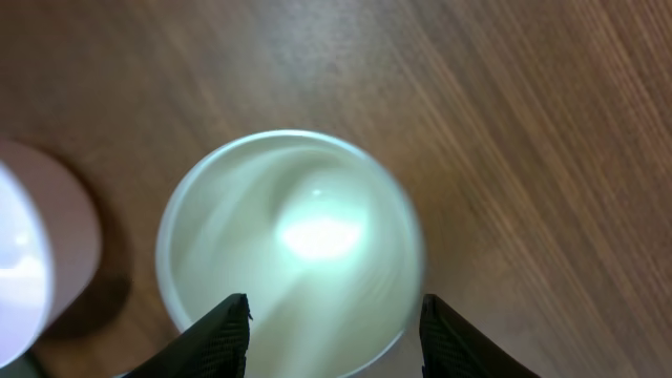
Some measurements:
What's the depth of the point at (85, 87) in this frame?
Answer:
18.1 centimeters.
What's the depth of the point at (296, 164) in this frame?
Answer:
16.7 centimeters.
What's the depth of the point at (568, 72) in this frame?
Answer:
16.6 centimeters.
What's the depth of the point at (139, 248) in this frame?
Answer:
19.3 centimeters.
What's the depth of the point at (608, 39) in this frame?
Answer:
16.3 centimeters.
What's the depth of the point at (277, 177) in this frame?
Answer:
16.6 centimeters.
